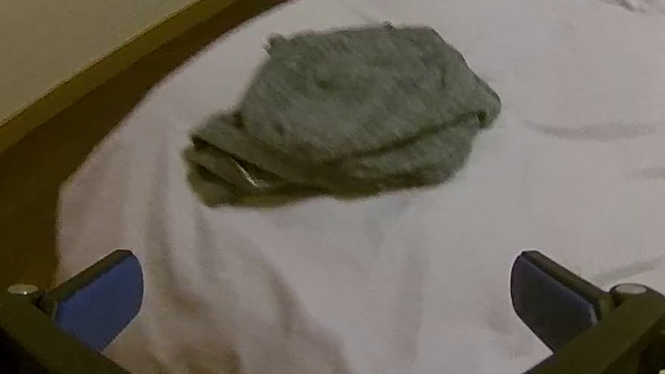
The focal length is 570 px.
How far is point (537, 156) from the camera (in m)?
0.534
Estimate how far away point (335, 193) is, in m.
0.470
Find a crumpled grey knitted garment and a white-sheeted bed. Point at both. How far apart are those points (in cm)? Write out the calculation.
Crumpled grey knitted garment: at (347, 117), depth ≈ 46.4 cm
White-sheeted bed: at (643, 106), depth ≈ 57.6 cm
Difference in the image plane ≈ 34.2 cm
Depth difference = 57.6 - 46.4 = 11.2 cm
Total distance = sqrt(difference in the image plane^2 + depth difference^2) = sqrt(34.2^2 + 11.2^2) = 36.0 cm
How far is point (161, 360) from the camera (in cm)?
43.2
